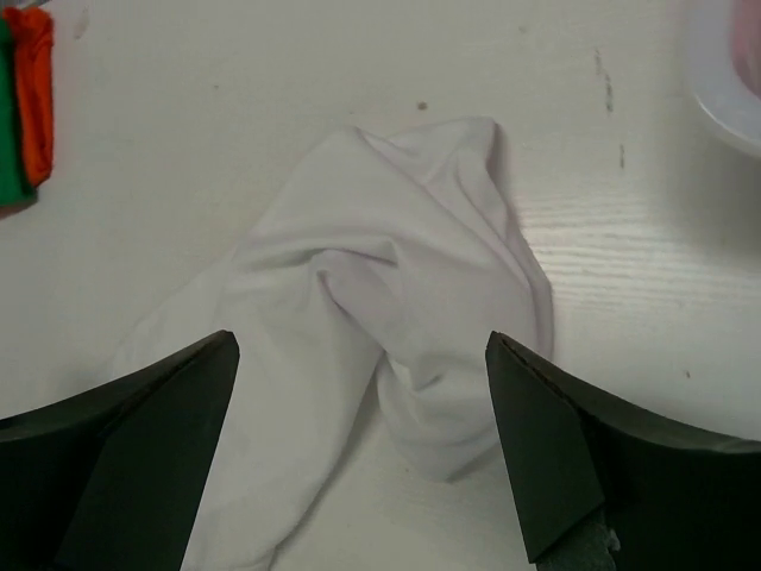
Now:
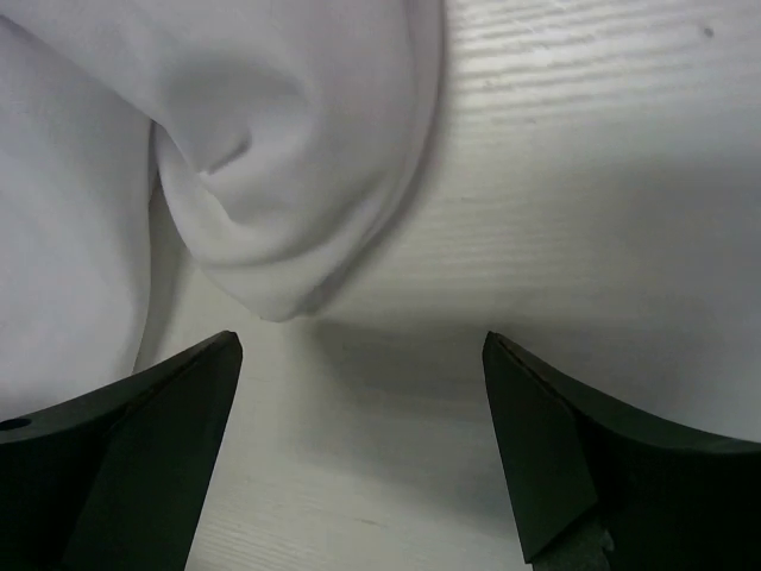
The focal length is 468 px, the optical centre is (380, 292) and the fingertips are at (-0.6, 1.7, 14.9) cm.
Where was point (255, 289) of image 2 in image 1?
[425, 460]
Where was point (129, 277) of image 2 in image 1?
[336, 438]
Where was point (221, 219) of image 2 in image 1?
[414, 417]
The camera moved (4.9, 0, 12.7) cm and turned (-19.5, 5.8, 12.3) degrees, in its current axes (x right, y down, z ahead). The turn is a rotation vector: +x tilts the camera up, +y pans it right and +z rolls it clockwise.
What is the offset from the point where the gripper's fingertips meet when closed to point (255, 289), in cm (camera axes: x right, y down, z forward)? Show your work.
Match in image 1: (425, 460)
Lens distortion: small
Corrected for the turn = (425, 460) rotated by (19.5, -5.8, -12.3) degrees = (392, 287)
Disparity in x = 392 - 255 = 137 px
Pixels from centre = 392 - 380 = 12 px
Depth = (focal length · move right - pixels from centre · move ahead) / disparity = (468 · 4.9 - 12 · 12.7) / 137 = (2293.2 - 152.4) / 137 = 2140.8 / 137 = 15.6 cm
Right of the camera = (x - centre x) · depth / focal length = (255 - 380) · 15.6 / 468 = -4.2 cm
Down from the camera = (y - centre y) · depth / focal length = (289 - 292) · 15.6 / 468 = -0.1 cm
Offset = (right, down, depth) - fingertips = (-4.2, -0.1, 15.6) - (-0.6, 1.7, 14.9) = (-3.6, -1.8, 0.7) cm
Between the fingers? no
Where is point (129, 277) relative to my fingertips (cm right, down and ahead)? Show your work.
Match in image 1: (336, 438)
Lens distortion: small
Corrected for the turn = (336, 438) rotated by (19.5, -5.8, -12.3) degrees = (305, 287)
Disparity in x = 305 - 129 = 176 px
Pixels from centre = 305 - 380 = -75 px
Depth = (focal length · move right - pixels from centre · move ahead) / disparity = (468 · 4.9 - (-75) · 12.7) / 176 = (2293.2 - (-952.5)) / 176 = 3245.7 / 176 = 18.4 cm
Right of the camera = (x - centre x) · depth / focal length = (129 - 380) · 18.4 / 468 = -9.9 cm
Down from the camera = (y - centre y) · depth / focal length = (277 - 292) · 18.4 / 468 = -0.6 cm
Offset = (right, down, depth) - fingertips = (-9.9, -0.6, 18.4) - (-0.6, 1.7, 14.9) = (-9.3, -2.3, 3.5) cm
Between the fingers? no
